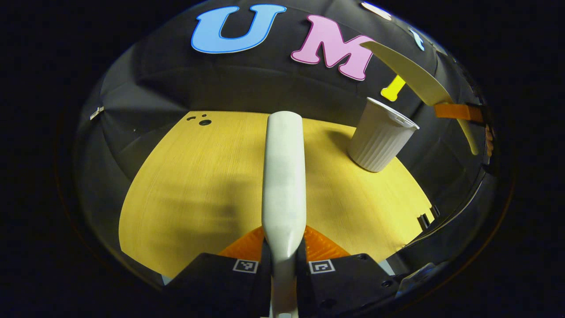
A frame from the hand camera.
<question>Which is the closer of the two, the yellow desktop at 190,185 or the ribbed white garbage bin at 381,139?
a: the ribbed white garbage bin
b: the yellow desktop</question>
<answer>b</answer>
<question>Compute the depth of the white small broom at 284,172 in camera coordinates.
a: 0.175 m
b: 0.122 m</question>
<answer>b</answer>
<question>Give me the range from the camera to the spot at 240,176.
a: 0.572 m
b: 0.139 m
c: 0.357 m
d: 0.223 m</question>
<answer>c</answer>
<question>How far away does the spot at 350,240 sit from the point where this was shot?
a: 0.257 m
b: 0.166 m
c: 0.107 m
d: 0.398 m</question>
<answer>a</answer>
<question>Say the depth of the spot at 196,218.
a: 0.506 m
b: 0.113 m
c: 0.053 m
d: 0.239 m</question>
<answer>d</answer>
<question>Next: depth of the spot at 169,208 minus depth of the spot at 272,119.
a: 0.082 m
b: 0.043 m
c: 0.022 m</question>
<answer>a</answer>
